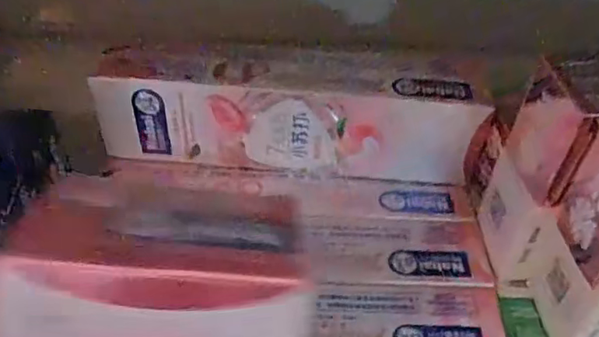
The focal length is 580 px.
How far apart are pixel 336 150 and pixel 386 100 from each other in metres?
0.043

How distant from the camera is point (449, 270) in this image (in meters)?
0.295

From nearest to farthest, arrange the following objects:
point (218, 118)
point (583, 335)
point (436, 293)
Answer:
point (583, 335)
point (436, 293)
point (218, 118)

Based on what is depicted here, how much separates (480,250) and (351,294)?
7.6 centimetres

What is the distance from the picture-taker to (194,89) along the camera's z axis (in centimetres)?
30.8

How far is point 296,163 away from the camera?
0.335m

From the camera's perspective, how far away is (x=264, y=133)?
0.322 m

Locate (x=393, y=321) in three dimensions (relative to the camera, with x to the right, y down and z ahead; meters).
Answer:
(0.044, 0.072, 0.272)

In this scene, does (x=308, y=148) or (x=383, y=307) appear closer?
(x=383, y=307)

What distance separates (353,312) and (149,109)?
0.153m

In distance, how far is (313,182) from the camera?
340 mm

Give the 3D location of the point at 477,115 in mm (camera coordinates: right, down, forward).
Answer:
(92, -28, 301)

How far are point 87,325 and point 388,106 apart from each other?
0.220 metres

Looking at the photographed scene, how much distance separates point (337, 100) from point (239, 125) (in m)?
0.057

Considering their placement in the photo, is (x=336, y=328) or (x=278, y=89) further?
(x=278, y=89)

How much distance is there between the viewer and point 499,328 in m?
0.270

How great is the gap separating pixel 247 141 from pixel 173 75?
54 millimetres

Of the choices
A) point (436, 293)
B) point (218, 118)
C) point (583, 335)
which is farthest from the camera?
point (218, 118)

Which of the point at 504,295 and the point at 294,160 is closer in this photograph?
the point at 504,295

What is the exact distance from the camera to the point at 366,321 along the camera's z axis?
0.894 feet

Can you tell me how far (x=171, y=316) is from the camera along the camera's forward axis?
108 mm

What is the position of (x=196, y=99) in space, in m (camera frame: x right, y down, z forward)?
(-0.055, -0.037, 0.311)

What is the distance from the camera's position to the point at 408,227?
314 mm
